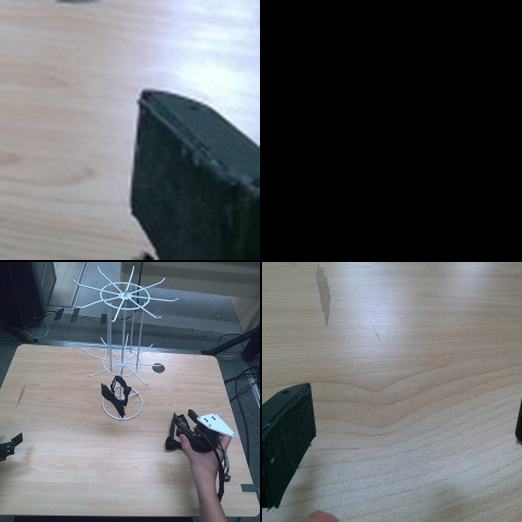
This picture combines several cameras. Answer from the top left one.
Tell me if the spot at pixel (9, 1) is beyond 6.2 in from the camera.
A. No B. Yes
B.
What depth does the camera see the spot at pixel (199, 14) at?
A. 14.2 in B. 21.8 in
A.
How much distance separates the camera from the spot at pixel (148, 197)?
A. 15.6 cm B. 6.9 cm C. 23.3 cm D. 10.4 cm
D.
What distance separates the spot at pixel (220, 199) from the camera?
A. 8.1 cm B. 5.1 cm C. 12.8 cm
A.
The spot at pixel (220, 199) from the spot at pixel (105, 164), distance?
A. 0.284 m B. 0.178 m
B.
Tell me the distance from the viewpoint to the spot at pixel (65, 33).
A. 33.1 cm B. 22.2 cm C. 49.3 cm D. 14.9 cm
A.
